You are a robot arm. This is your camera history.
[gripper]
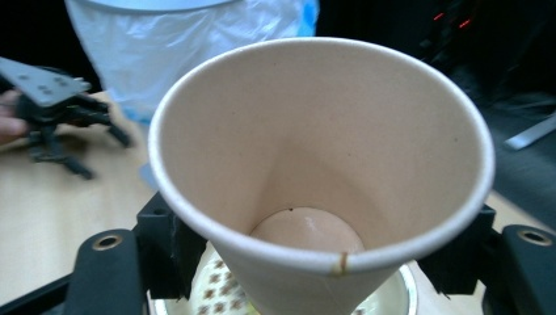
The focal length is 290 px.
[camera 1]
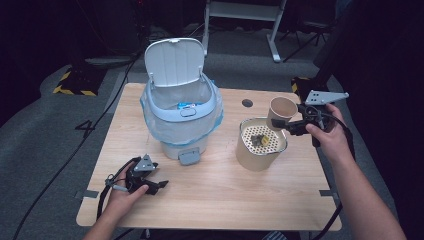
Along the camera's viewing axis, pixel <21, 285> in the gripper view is 30.0 centimeters out.
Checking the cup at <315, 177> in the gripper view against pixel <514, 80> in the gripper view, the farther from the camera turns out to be pixel <514, 80> in the gripper view.
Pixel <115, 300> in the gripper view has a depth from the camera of 5.0 centimeters.
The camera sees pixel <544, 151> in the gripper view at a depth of 139.9 centimeters.
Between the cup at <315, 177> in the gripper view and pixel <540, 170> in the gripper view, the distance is 168.9 centimeters.
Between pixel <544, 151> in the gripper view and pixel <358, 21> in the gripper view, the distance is 116.3 centimeters.
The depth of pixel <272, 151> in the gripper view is 12.3 centimeters.
